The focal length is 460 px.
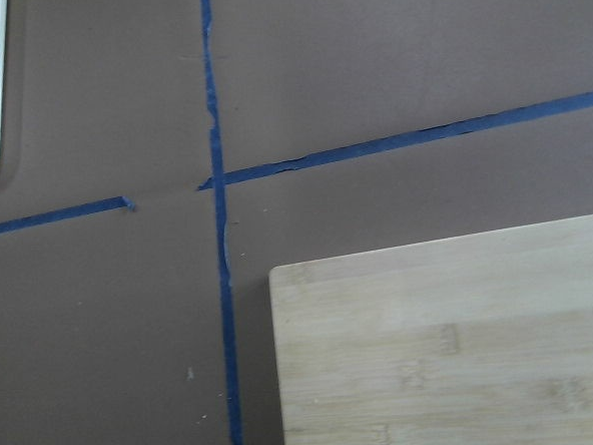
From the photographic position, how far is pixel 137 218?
393 millimetres

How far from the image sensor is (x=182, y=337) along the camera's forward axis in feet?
1.187

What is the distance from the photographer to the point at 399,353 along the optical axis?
0.303m

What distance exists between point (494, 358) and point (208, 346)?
0.663 feet

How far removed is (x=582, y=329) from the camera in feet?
0.917

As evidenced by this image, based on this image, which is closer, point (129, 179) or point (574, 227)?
point (574, 227)

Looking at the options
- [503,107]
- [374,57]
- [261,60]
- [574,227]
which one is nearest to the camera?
[574,227]

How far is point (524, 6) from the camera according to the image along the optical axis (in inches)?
13.18

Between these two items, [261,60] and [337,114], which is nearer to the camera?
[337,114]

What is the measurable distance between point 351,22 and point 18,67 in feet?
1.102

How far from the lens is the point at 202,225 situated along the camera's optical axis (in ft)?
1.229

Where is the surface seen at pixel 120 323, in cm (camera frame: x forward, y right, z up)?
(37.9, -14.4, -8.3)

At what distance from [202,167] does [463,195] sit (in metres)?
0.205

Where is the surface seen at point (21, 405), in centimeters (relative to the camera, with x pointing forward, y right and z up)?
(39.1, -23.4, -15.6)

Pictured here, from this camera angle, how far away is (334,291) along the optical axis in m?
0.322

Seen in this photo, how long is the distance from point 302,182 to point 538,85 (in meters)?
0.180

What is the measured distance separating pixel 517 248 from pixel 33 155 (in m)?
0.423

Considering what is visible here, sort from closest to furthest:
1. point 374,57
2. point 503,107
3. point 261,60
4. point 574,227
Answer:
point 574,227 < point 503,107 < point 374,57 < point 261,60

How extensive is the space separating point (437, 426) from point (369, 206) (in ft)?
0.501

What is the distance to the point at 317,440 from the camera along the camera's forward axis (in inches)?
12.01

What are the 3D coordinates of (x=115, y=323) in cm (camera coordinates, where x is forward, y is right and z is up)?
(38.1, -14.9, -8.3)

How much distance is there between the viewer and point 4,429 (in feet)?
1.286

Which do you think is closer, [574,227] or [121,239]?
[574,227]
